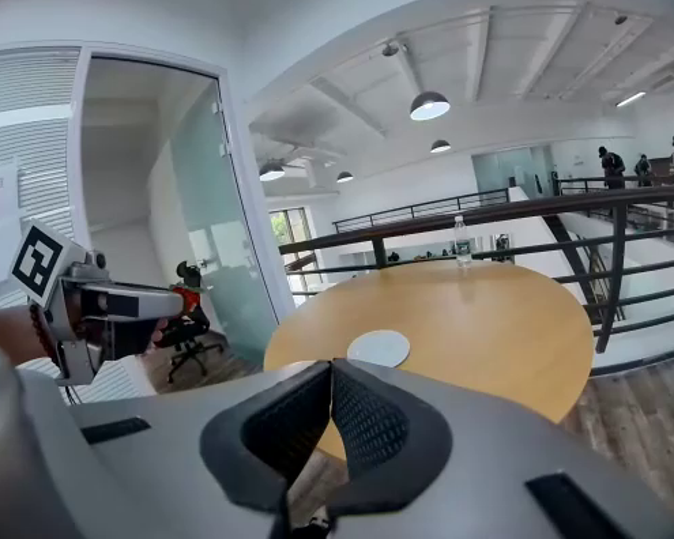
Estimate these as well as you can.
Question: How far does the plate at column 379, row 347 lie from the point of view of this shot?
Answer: 0.51 meters.

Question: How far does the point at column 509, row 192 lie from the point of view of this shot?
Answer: 4.41 meters.

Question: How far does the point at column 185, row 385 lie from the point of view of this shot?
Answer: 1.54 meters.

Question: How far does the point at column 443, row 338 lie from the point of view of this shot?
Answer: 0.47 meters.

